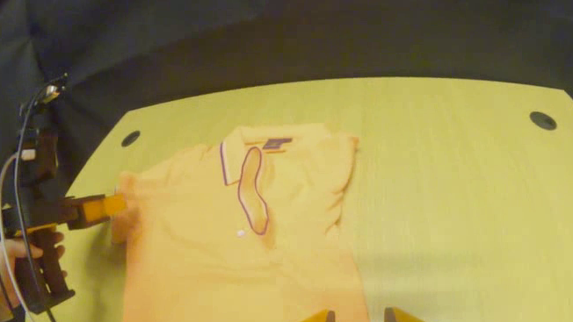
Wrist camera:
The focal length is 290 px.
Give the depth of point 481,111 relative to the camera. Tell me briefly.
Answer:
The distance between the lens and point 481,111 is 0.376 metres.
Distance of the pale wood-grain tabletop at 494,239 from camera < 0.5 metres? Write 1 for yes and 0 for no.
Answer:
1
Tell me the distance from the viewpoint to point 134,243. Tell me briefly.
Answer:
Point 134,243 sits 0.338 metres from the camera.
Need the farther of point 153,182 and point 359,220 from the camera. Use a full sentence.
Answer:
Of point 153,182 and point 359,220, the camera is farther from point 153,182.
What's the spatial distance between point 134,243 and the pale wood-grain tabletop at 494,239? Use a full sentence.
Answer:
Point 134,243 and the pale wood-grain tabletop at 494,239 sit about 0.444 metres from each other.
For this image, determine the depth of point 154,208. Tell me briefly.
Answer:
The photo places point 154,208 at a depth of 0.381 metres.
